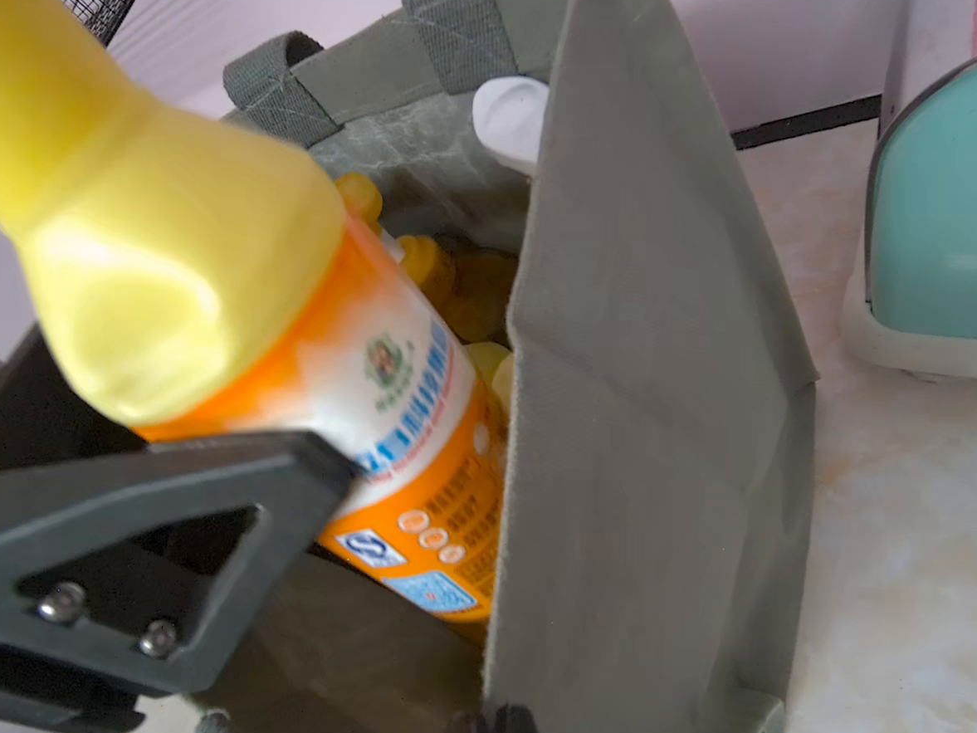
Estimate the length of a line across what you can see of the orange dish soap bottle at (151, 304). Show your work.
Physical size ≈ 5.0 cm
Endpoints: (85, 399), (270, 137)
Size in pixels = √((270 − 85)² + (399 − 137)²) = 321 px
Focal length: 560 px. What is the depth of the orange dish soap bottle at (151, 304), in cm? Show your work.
Distance = focal length × physical size ÷ size in pixels = 560 × 5.0 ÷ 321 = 8.7 cm
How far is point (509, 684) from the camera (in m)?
0.10
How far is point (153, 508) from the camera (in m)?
0.10
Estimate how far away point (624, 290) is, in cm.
14.3
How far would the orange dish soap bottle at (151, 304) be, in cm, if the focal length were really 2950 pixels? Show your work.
Distance = focal length × physical size ÷ size in pixels = 2950 × 5.0 ÷ 321 = 46.0 cm
